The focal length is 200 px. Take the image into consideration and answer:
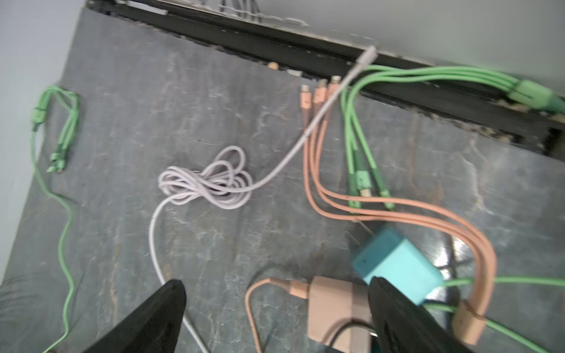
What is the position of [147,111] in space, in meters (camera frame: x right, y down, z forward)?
(-0.176, -0.082, 0.272)

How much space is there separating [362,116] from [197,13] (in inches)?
11.82

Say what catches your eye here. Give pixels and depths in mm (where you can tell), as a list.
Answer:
- coiled white cable [205, 183]
- pink plug [333, 308]: 148 mm

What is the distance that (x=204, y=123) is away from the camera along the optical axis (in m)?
0.236

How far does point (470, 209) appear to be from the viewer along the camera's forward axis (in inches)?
5.63

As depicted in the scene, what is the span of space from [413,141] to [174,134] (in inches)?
10.15

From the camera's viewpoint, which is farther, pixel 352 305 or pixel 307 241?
pixel 307 241

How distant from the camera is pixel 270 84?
20.7 centimetres

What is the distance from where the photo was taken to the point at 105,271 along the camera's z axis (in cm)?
28.5

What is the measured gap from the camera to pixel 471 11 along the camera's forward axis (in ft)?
0.428

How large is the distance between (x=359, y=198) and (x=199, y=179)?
0.159 metres

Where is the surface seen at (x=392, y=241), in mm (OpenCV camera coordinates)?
(81, 43, 138)

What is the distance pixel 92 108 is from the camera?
319 mm

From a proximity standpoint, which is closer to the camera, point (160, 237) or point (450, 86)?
point (450, 86)

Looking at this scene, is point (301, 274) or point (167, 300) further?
point (301, 274)

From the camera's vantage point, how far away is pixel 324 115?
18.2cm

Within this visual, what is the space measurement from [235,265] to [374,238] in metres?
0.140

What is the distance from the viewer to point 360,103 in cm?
17.4
